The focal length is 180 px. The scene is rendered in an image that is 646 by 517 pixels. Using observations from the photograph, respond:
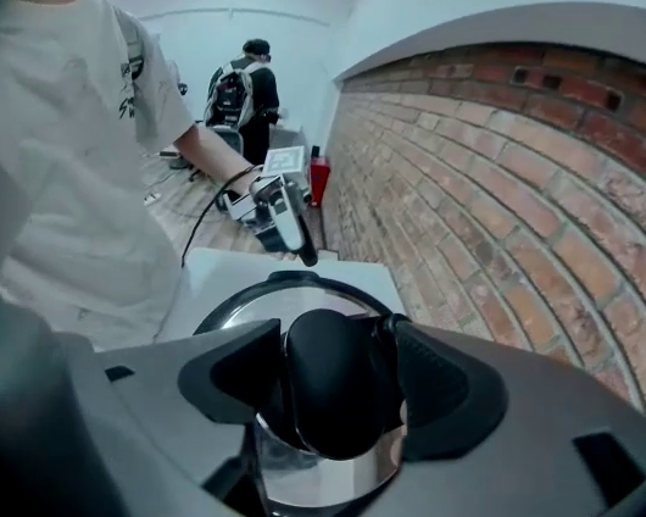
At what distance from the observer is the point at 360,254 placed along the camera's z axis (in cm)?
86.6

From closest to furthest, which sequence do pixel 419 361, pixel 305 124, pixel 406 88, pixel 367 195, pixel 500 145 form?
pixel 419 361 < pixel 500 145 < pixel 406 88 < pixel 367 195 < pixel 305 124

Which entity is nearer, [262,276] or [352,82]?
[262,276]

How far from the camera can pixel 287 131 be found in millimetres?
1999

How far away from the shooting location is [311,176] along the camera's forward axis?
182.9 centimetres

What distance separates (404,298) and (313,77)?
100.67 inches

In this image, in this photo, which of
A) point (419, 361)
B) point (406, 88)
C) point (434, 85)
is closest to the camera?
point (419, 361)

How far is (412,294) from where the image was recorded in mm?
477

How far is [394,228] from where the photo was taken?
592 mm

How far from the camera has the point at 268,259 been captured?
0.525 m

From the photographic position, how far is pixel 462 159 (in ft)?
1.033

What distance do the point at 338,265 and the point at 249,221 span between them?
0.320m

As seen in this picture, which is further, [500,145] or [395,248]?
[395,248]

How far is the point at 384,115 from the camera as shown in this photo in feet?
2.234

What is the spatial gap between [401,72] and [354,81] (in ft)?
3.507

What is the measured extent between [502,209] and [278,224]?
385 millimetres

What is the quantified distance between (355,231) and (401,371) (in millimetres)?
901

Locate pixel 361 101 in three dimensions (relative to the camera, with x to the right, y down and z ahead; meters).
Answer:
(0.251, -1.087, 0.997)

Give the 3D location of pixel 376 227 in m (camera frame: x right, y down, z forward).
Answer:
(0.216, -0.126, 0.723)

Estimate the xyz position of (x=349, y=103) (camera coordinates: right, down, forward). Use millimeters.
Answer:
(213, -1390, 1303)

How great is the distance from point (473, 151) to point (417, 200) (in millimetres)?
210

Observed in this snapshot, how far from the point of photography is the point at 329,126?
201.8 centimetres

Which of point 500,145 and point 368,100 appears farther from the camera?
point 368,100
